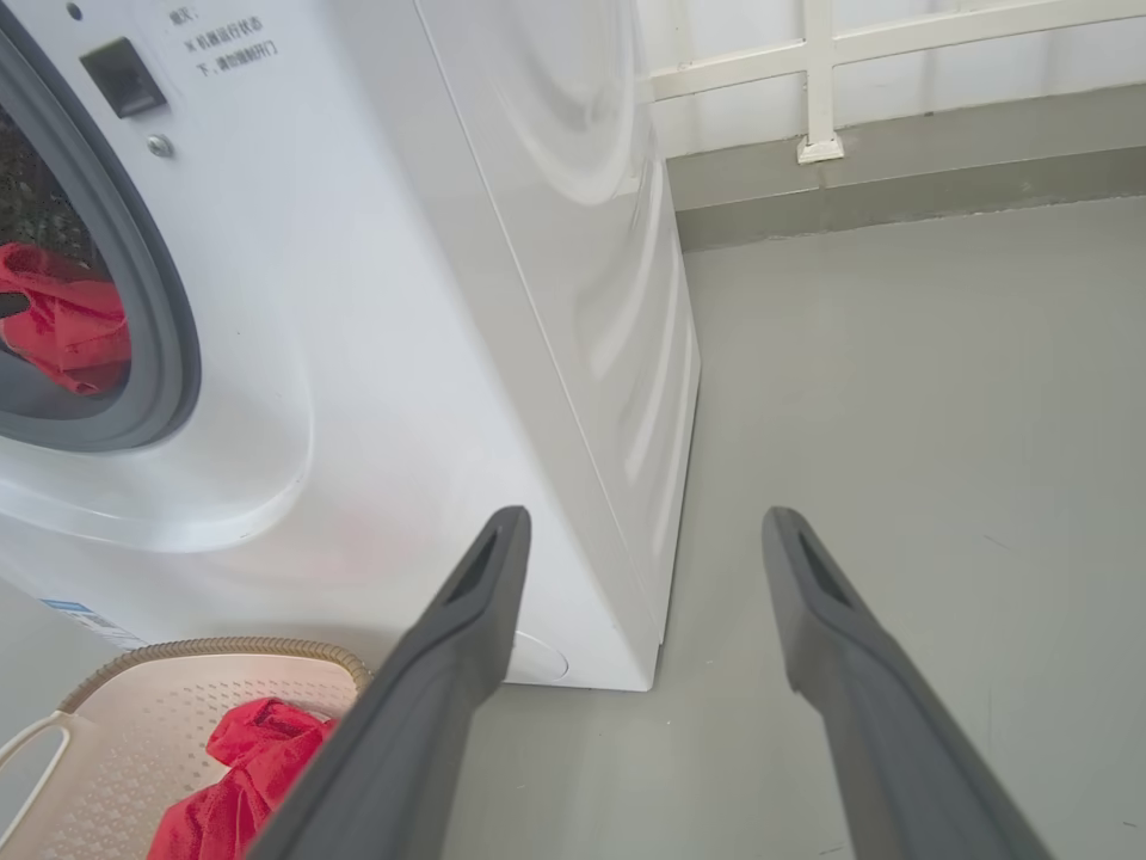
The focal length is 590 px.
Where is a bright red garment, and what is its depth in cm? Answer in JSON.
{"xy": [68, 332], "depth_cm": 35.7}
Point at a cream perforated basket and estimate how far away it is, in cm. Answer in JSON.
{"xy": [142, 712], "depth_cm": 45.8}
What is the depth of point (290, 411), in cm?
28.6
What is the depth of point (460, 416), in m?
0.25
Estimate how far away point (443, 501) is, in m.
0.30
